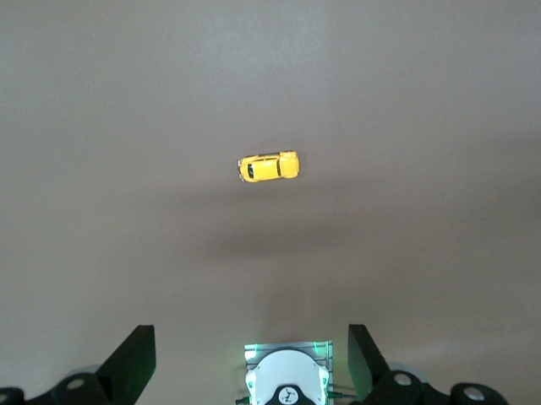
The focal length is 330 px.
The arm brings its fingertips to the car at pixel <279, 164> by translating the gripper 1 in to the right, 4 in up and 17 in forward.
